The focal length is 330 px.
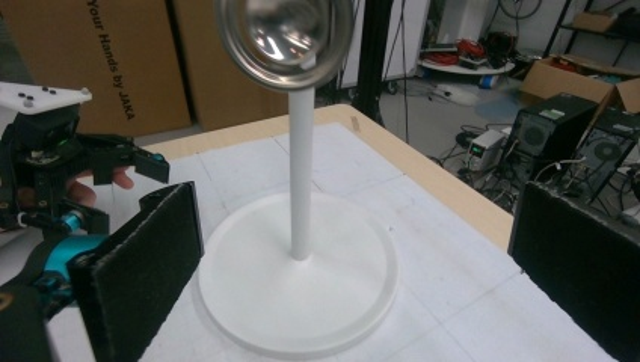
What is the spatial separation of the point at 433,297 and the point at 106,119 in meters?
1.93

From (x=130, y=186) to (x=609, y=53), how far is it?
3.35 m

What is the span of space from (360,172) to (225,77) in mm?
1563

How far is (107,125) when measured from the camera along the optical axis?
1.75m

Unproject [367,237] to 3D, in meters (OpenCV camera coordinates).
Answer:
(0.054, 0.065, 0.372)

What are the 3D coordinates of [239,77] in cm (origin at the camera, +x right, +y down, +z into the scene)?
(-45.8, -58.6, 186.6)

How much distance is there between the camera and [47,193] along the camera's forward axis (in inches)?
10.56

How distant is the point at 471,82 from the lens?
9.011 ft

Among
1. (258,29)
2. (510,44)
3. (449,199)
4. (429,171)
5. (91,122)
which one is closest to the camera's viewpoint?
(258,29)

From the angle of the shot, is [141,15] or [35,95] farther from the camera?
[141,15]

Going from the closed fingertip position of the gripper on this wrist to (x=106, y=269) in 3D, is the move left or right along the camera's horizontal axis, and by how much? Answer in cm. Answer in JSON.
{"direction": "left", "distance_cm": 4.5}

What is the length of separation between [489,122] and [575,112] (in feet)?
2.41

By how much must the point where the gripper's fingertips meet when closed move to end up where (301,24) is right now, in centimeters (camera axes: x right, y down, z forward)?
(-2.1, -10.9, 10.3)

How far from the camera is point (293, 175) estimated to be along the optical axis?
284 mm

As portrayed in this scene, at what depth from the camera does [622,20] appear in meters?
2.20

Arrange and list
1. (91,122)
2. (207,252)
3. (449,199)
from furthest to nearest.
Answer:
(91,122) > (449,199) > (207,252)

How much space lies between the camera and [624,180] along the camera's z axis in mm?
1590

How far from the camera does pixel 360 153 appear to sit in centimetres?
53.9

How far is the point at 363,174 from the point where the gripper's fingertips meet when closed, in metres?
0.38

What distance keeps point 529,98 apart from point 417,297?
263.1 cm

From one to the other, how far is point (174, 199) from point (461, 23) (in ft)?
10.21

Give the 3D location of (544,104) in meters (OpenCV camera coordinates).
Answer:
(1.013, -0.342, 1.470)

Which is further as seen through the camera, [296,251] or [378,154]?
[378,154]

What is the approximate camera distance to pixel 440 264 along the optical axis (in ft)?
1.17

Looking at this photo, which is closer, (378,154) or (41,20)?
(378,154)

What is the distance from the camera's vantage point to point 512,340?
28.9 centimetres

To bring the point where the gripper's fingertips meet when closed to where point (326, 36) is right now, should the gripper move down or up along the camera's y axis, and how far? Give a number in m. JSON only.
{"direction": "up", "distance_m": 0.101}
